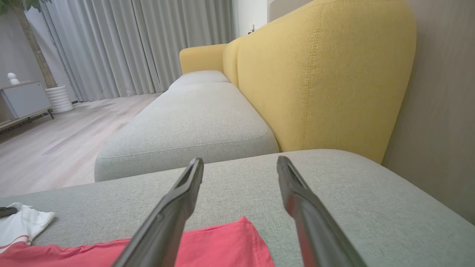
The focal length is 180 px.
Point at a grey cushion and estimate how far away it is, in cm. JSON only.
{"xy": [202, 122], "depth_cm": 59.9}
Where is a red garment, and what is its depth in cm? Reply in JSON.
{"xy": [226, 245], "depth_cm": 17.5}
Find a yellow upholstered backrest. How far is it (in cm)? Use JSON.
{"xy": [325, 59], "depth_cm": 39.9}
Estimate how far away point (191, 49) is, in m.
2.56
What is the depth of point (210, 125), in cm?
58.3
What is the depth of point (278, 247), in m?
0.19
